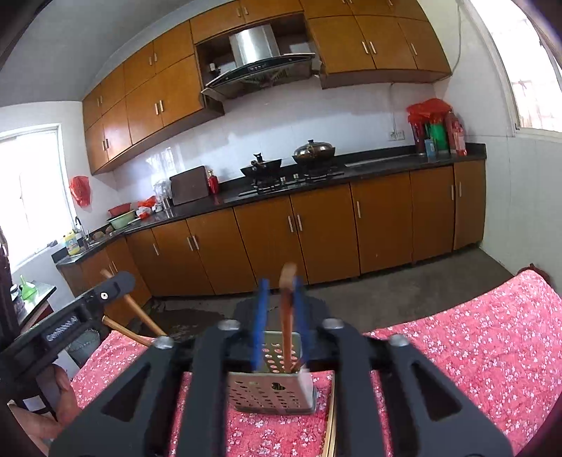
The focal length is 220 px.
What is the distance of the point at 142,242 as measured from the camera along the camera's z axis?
1590 millimetres

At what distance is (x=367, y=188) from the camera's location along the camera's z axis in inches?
48.98

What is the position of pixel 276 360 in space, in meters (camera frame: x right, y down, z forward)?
(-0.005, 0.164, 0.235)

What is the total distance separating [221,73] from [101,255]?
189.6cm

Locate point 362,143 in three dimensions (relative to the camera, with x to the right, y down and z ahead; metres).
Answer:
(0.698, -0.722, 1.664)

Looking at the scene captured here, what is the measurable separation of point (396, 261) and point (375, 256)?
0.583ft

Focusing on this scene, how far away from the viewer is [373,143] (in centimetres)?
164.5

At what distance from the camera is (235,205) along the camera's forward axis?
1.383 m

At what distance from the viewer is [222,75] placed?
1181mm

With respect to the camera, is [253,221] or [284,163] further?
[284,163]

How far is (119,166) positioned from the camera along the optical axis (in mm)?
2011

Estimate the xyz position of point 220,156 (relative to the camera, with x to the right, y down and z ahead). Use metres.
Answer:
(-0.548, -0.650, 1.850)

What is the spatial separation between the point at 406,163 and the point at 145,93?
2.163m

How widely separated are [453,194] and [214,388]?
5.505 feet

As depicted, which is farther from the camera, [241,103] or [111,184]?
[111,184]

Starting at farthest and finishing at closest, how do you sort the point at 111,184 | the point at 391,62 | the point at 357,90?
the point at 111,184, the point at 357,90, the point at 391,62

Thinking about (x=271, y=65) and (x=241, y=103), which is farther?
(x=241, y=103)

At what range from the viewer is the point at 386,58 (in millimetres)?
1073

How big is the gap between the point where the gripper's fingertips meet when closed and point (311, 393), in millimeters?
223

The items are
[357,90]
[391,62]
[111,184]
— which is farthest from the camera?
[111,184]

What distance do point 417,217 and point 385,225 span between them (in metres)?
0.246

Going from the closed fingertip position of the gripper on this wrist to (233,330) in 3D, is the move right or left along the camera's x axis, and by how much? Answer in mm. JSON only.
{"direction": "left", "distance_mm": 17}

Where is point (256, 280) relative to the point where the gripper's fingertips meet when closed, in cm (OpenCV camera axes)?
(-17.8, 34.2, 143.1)

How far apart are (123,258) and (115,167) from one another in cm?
120.7

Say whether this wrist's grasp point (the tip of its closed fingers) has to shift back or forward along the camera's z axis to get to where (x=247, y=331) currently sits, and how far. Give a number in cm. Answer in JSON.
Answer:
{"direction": "back", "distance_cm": 5.9}

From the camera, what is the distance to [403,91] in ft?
4.717

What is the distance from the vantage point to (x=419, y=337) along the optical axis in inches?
11.68
